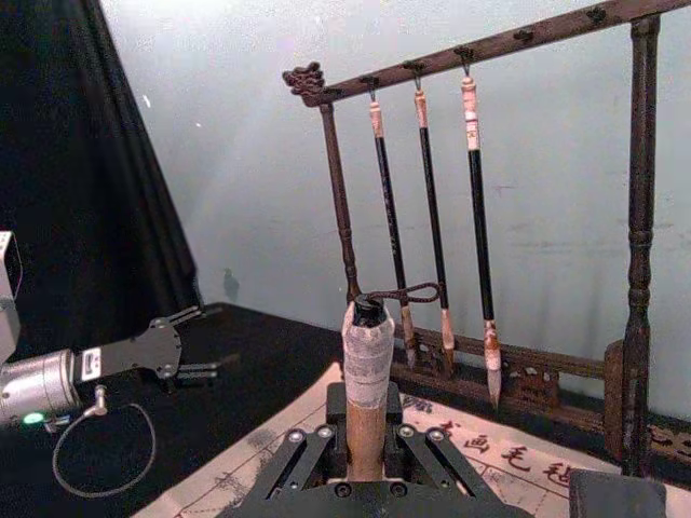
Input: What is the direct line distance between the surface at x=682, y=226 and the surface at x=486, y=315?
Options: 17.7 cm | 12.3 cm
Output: 17.7 cm
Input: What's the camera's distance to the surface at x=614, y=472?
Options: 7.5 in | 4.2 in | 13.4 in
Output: 13.4 in
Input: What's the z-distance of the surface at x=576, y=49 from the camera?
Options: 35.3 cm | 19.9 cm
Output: 35.3 cm
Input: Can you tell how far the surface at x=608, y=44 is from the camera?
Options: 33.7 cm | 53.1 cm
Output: 33.7 cm
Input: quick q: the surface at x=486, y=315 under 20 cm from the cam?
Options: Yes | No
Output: No
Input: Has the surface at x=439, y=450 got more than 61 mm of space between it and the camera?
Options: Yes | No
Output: Yes
